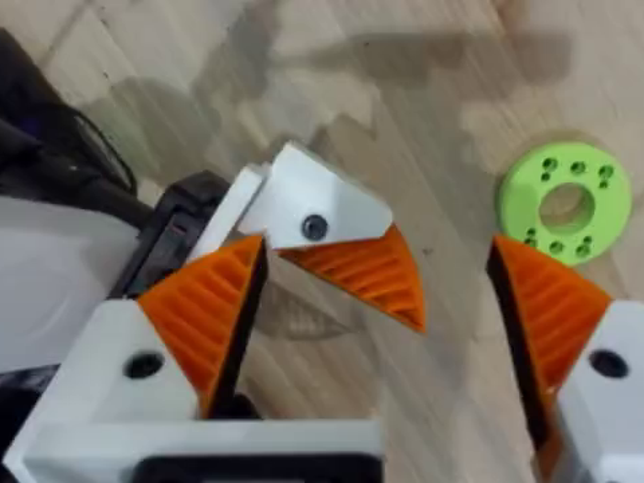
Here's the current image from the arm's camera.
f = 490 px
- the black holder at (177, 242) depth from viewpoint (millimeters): 183
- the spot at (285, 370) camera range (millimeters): 422
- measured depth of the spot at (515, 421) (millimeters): 412
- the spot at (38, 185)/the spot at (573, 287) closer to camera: spot at (573, 287)
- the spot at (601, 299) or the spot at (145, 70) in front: spot at (601, 299)
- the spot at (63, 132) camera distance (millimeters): 361
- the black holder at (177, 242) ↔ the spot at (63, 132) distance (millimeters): 234
